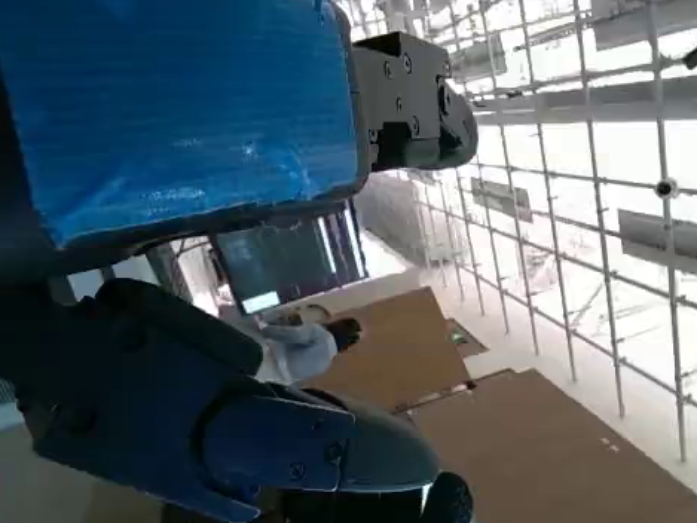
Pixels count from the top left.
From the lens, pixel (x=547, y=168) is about 4.1 m away.
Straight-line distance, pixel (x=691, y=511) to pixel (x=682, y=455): 0.5 m.
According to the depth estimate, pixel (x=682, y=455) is 2.9 m from the camera.
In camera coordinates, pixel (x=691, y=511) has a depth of 2.5 m.
